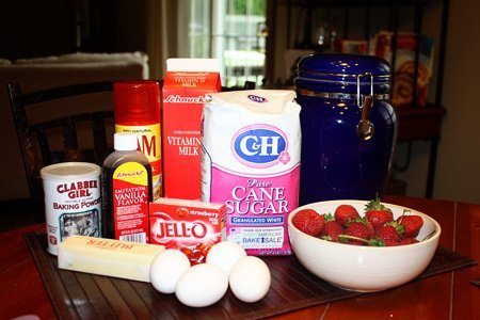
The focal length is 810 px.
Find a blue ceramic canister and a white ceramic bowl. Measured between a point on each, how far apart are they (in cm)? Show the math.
Blue ceramic canister: pixel (345, 126), depth ~ 111.1 cm
White ceramic bowl: pixel (364, 257), depth ~ 94.6 cm
Offset across the image ~ 16.1 cm
Depth offset = 111.1 - 94.6 = 16.5 cm
Total distance = sqrt(offset across the image**2 + depth offset**2) = sqrt(16.1**2 + 16.5**2) = 23.1 cm
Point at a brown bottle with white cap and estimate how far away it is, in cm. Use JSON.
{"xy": [126, 192], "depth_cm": 106.1}
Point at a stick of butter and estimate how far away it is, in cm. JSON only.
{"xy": [108, 257], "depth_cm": 101.2}
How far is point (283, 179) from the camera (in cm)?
107.8
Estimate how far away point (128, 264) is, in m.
1.005
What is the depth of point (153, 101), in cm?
110.4
